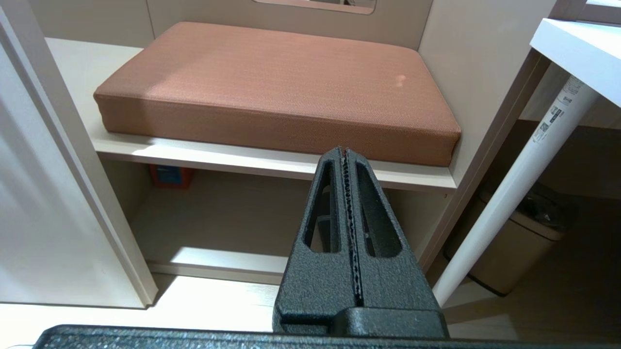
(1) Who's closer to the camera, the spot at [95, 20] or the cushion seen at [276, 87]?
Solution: Closer: the cushion seen at [276, 87]
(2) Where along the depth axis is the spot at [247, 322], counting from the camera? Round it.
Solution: Depth: 78 centimetres.
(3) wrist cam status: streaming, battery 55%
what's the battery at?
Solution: 55%
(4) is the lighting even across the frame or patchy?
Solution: patchy, with bright and shadowed areas
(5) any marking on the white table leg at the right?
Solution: Yes, there's a printed label with a barcode near the top of it.
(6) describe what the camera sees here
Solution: A black gripper points at a white cabinet-like nook with a brown-orange cushion on its shelf, with a white panel on the left and a white table leg on the right.
